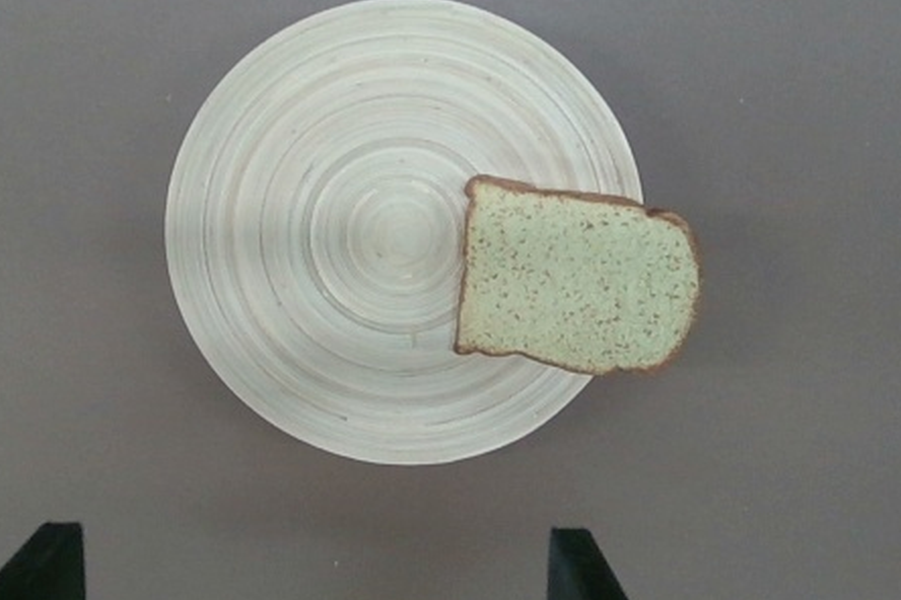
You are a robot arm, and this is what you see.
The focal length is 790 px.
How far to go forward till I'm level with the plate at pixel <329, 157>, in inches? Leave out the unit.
13.7
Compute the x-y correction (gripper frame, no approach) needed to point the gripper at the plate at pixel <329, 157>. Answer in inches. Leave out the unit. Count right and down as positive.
[-0.6, -3.5]
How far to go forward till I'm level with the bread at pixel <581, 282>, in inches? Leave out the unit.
12.2
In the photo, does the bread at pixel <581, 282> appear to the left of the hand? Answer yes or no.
no
